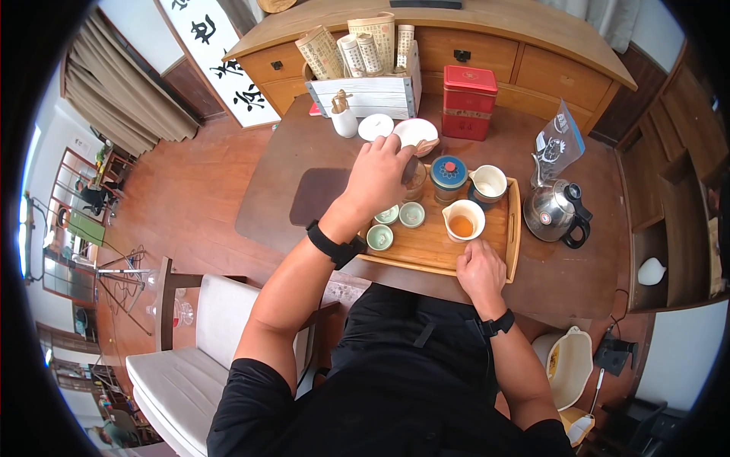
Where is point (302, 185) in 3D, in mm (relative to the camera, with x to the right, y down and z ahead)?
(-217, -111, 628)

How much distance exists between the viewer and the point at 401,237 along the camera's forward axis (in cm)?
53.3

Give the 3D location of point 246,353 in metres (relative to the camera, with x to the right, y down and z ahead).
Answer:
(-0.179, 0.170, 0.242)

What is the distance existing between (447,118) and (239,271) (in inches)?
54.86

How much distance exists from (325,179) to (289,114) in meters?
0.318

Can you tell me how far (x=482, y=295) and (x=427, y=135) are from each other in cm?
39.8

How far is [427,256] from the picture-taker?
0.503 metres

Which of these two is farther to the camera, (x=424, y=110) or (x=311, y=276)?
(x=424, y=110)

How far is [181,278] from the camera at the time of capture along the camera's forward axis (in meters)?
0.862

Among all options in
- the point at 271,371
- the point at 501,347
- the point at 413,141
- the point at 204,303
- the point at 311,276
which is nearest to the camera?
the point at 271,371

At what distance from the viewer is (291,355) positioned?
285 mm

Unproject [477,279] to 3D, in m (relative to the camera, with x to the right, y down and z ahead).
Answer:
(0.183, 0.100, 0.407)

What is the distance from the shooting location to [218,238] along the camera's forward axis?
1359mm

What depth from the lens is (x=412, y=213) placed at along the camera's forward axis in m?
0.525

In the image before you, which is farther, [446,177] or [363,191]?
[446,177]

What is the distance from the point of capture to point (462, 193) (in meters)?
0.513

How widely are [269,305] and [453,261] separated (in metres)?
0.372

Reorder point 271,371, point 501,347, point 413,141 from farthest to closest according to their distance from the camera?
1. point 413,141
2. point 501,347
3. point 271,371

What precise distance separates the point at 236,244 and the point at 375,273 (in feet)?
3.897

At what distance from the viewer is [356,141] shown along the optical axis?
660 mm

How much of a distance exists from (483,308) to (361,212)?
283mm

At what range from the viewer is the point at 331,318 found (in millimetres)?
1013

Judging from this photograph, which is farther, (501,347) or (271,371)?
(501,347)
